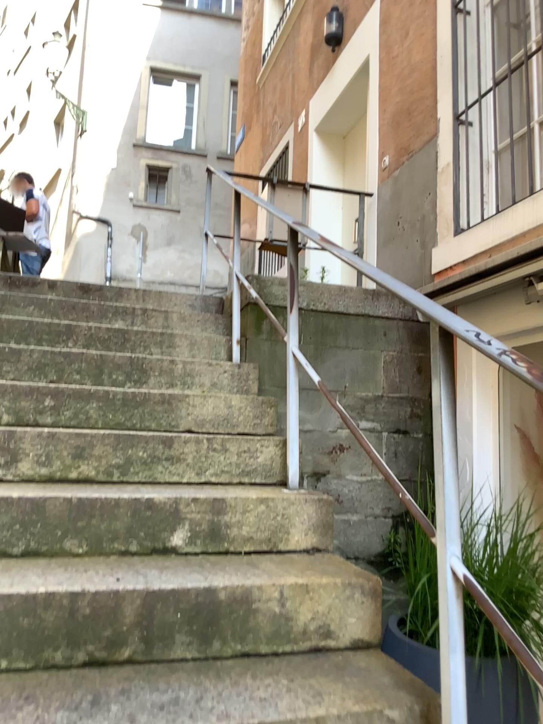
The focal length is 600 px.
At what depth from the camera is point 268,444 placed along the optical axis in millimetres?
2215

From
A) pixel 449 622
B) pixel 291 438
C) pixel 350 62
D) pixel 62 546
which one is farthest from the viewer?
pixel 350 62

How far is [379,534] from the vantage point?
316 centimetres

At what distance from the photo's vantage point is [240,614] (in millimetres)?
1437

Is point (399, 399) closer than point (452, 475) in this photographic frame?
No

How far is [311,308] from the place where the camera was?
10.8 feet

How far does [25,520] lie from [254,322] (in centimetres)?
196

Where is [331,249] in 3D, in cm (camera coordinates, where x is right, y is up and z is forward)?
(16, 31, 170)

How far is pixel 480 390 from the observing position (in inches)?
114

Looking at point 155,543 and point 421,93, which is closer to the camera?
point 155,543

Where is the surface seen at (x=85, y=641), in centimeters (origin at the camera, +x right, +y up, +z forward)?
(-41, -62, 132)

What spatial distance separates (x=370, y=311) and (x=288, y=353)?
1.52 meters

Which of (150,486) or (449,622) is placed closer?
(449,622)

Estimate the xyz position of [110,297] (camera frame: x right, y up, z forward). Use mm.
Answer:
(-912, 354, 3373)

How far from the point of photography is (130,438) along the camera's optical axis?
207 cm

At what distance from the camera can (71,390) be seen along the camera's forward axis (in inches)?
91.0

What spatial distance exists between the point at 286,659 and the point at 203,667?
197 mm

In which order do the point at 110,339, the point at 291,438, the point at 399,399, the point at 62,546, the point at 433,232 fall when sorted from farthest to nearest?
the point at 433,232, the point at 399,399, the point at 110,339, the point at 291,438, the point at 62,546

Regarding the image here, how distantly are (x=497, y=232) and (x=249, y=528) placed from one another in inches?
72.1

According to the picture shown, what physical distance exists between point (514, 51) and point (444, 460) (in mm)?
2744

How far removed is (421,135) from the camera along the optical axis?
3.73m

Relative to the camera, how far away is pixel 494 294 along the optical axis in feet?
9.22

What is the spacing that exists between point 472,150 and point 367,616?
2.70 meters
